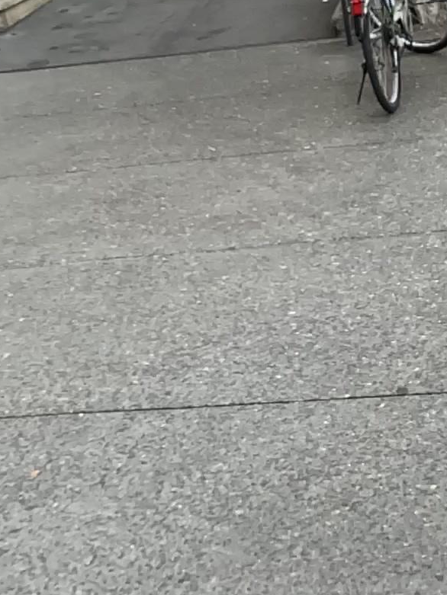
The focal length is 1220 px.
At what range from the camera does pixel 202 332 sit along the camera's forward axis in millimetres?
3506

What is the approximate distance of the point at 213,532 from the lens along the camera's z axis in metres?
2.55

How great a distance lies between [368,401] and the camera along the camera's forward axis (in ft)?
9.72

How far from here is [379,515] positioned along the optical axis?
2.51 m

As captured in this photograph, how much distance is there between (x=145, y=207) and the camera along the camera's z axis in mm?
4671

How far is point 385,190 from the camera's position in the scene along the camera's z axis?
441 centimetres

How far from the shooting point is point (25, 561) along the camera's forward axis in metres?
2.57
